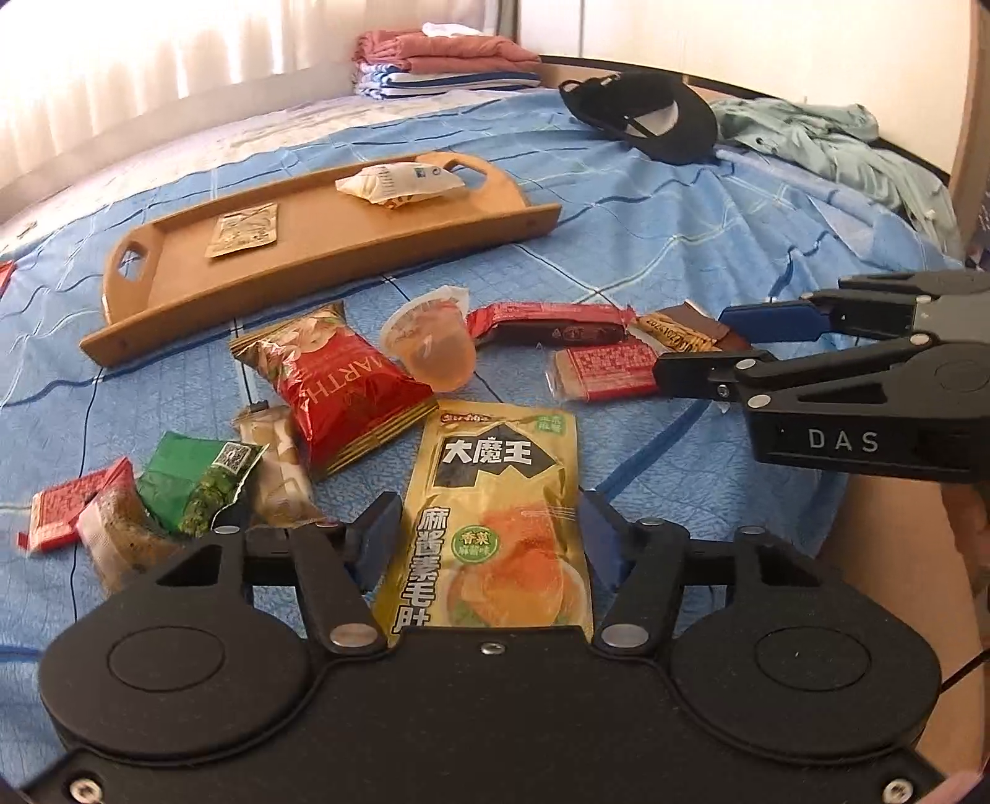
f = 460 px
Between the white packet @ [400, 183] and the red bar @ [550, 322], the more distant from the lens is the white packet.
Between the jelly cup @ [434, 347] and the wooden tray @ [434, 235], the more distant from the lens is the wooden tray.
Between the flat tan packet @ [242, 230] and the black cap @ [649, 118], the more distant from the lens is the black cap.
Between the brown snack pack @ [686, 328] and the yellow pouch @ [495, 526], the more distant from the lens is the brown snack pack.
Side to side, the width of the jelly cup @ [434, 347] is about 4.3 cm.
